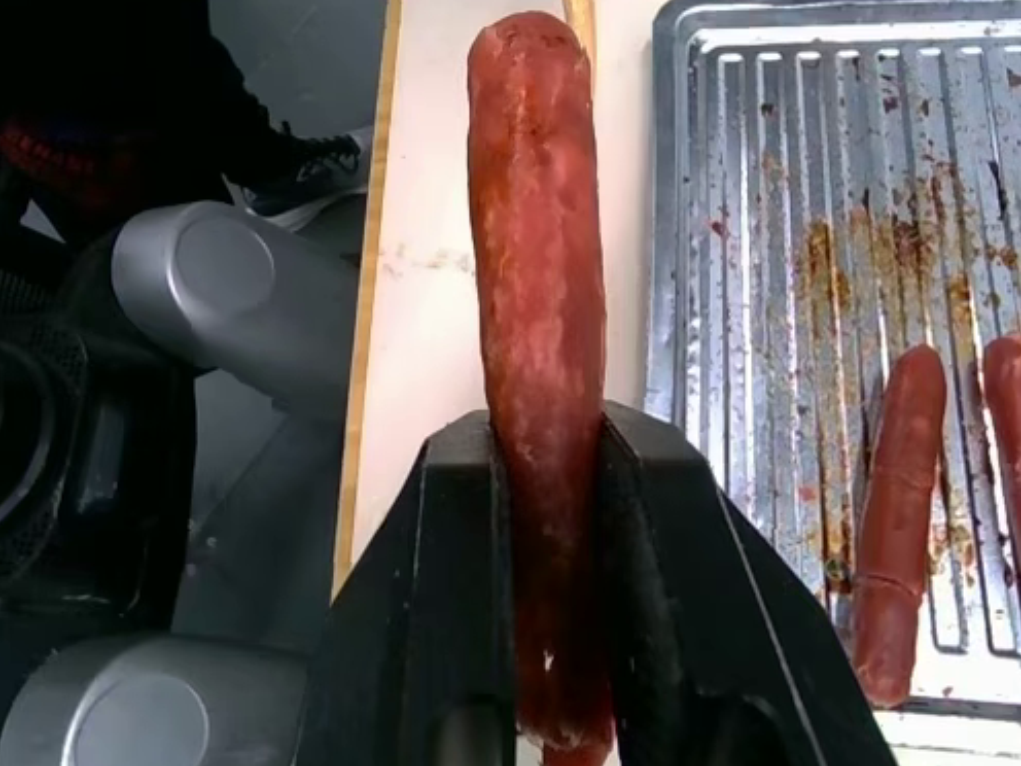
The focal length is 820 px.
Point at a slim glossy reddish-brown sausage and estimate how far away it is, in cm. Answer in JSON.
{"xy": [530, 77], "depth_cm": 9.4}
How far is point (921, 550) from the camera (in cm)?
19.9
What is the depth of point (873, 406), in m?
0.23
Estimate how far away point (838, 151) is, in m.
0.26
